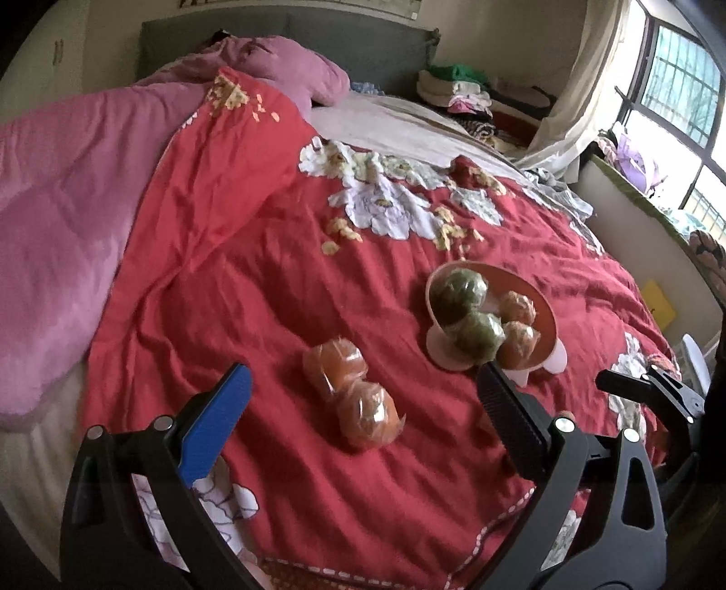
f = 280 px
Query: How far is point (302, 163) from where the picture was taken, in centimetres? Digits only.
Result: 40.2
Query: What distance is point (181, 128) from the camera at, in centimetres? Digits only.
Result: 20.9
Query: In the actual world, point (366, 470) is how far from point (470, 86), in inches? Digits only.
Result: 75.0
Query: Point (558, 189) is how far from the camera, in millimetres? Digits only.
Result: 1326
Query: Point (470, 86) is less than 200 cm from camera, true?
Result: yes
